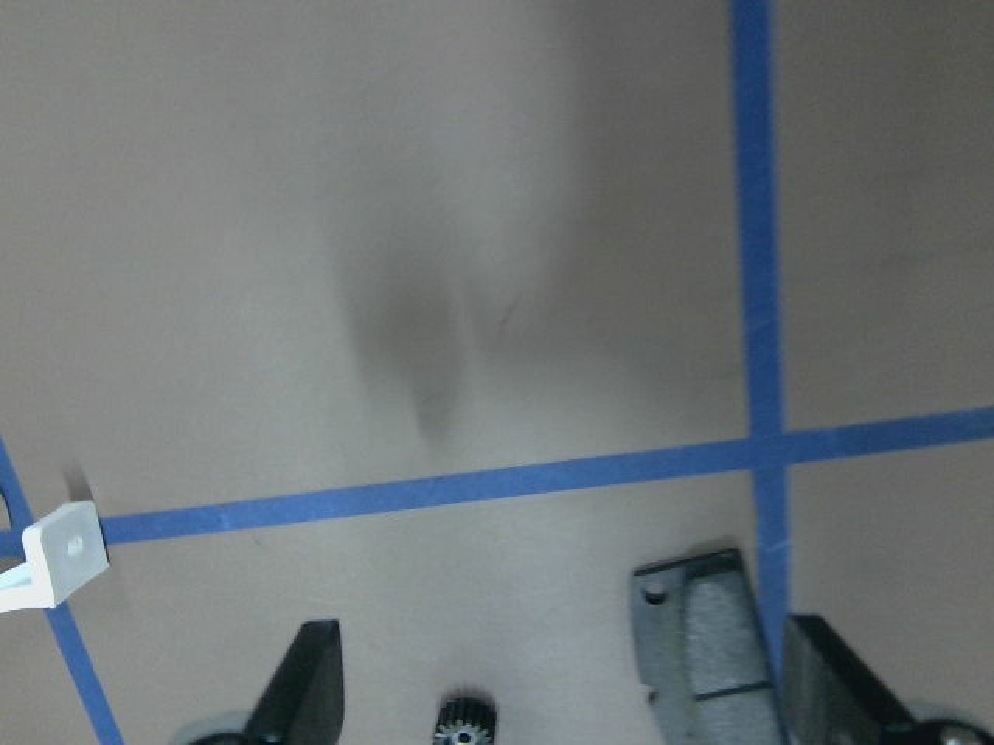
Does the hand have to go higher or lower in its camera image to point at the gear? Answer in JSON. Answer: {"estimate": "down"}
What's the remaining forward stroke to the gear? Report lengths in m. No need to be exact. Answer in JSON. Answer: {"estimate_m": 0.08}
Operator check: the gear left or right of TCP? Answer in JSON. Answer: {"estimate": "left"}
